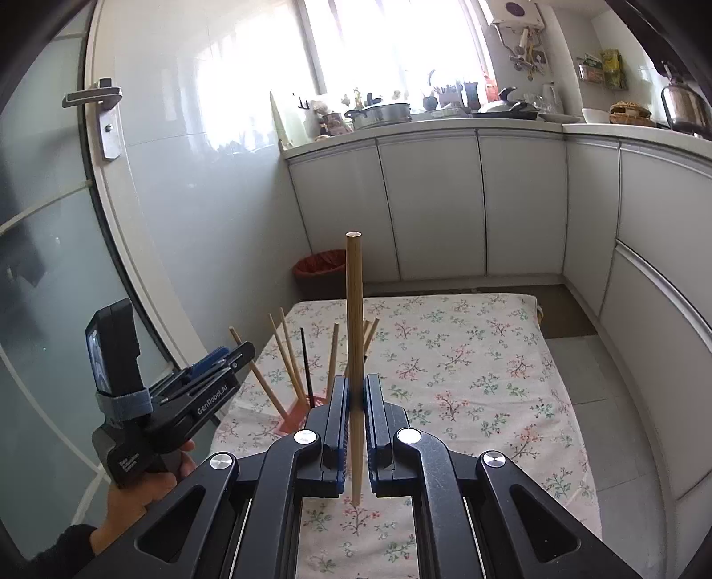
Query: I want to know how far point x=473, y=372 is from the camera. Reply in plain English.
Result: The camera is 17.3 inches from point x=473, y=372.
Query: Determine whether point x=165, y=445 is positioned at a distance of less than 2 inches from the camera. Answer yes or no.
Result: no
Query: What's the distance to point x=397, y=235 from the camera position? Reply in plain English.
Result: Approximately 44.4 inches.
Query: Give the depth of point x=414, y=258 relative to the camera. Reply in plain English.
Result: The depth is 46.1 inches.
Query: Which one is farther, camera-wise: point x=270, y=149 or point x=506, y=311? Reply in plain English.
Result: Point x=270, y=149 is the farther one.
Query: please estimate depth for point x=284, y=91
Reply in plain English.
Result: 37.1 inches, roughly.
